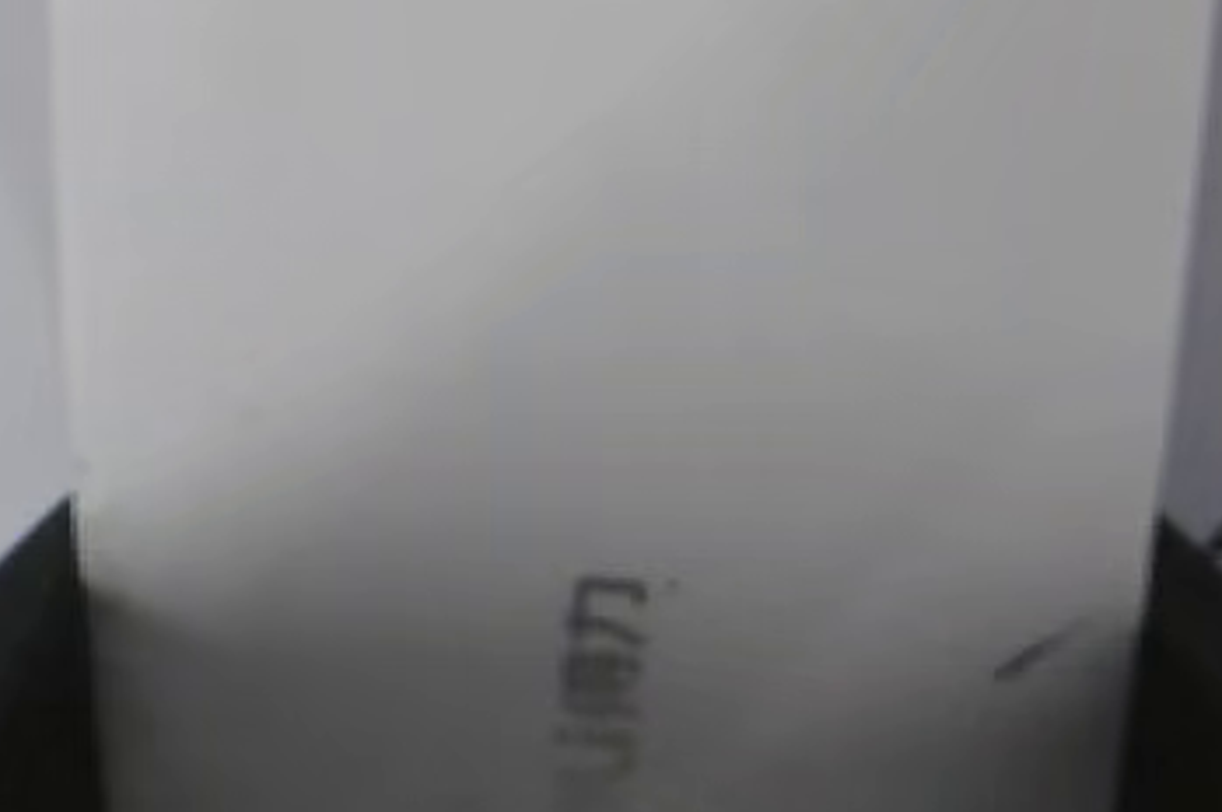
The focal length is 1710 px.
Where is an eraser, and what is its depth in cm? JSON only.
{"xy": [639, 71], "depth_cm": 9.0}
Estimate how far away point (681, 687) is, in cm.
9.8
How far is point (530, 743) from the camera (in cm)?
9.9
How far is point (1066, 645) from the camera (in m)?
0.098
